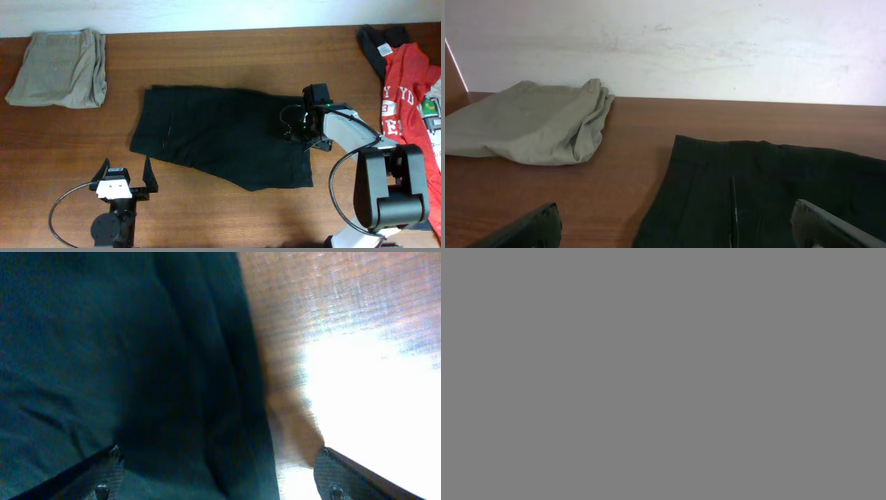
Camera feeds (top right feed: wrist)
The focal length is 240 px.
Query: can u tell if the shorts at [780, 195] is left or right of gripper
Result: right
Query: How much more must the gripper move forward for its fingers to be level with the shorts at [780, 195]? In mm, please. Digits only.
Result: 193
